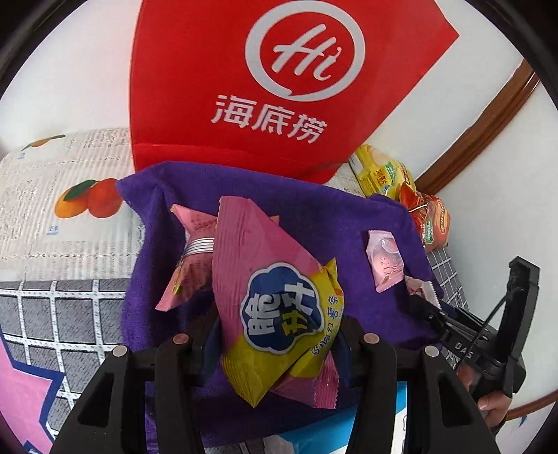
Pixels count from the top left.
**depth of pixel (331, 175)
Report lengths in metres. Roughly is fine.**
Maybe 0.25 m.

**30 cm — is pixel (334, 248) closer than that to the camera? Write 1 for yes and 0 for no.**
1

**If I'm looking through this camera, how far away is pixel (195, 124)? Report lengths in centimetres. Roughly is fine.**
It's about 14 cm away.

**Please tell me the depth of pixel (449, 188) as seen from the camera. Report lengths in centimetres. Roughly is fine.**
About 48 cm.

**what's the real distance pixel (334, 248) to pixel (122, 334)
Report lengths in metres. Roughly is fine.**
0.21 m

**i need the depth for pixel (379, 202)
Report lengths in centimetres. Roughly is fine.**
Pixel (379, 202) sits about 27 cm away.

